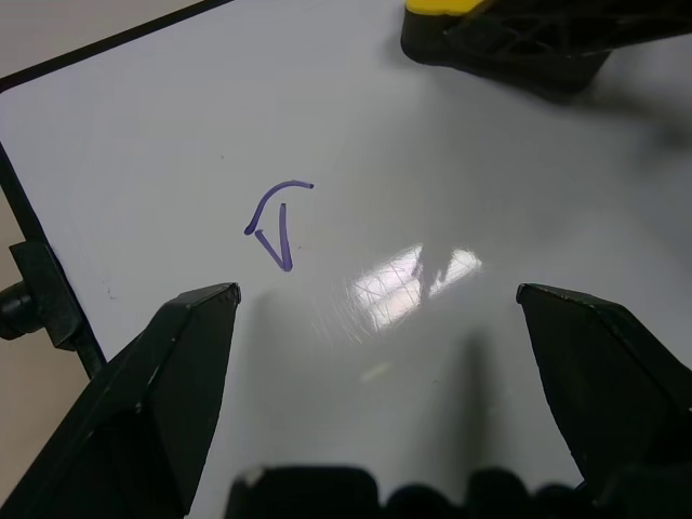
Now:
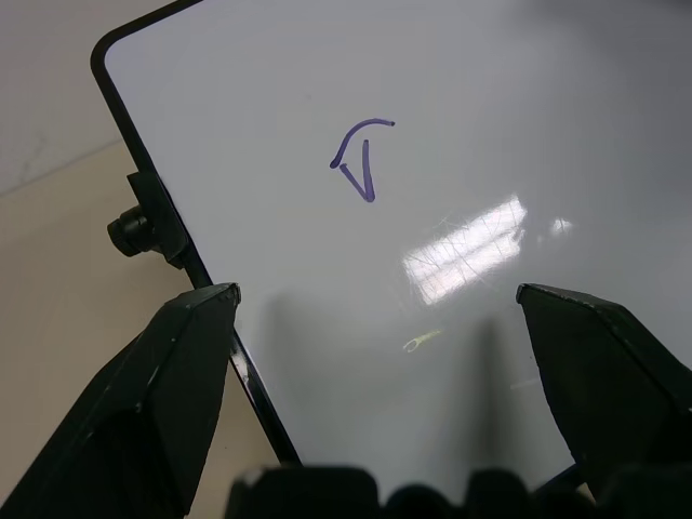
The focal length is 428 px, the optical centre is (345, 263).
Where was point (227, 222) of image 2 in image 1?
[127, 296]
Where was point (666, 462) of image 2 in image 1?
on the gripper
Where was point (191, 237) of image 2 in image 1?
[86, 316]
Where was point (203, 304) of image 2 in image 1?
on the gripper
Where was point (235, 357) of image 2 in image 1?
hidden
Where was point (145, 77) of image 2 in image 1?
[35, 133]
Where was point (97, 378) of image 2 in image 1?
on the gripper
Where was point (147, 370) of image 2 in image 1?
on the gripper
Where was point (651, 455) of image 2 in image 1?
on the gripper
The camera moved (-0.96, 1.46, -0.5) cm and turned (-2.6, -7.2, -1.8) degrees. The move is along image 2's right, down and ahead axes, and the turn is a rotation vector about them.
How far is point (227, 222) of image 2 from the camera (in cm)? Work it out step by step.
Same point in image 1: (127, 296)
Lens distortion: small
Corrected for the turn = (127, 296) rotated by (2.6, 7.2, 1.8) degrees = (191, 270)
Parallax in y = 270 − 222 = 48 px
Pixels from centre = 270 − 263 = 7 px
Depth = (focal length × move down − pixels from centre × move ahead) ÷ parallax = (428 × 1.46 − 7 × (-0.5)) ÷ 48 = (624.88 − (-3.5)) ÷ 48 = 628.38 ÷ 48 = 13.1 cm
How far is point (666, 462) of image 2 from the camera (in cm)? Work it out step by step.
Same point in image 1: it moves with the camera, so can't triangulate
Depth ≈ 6.3 cm
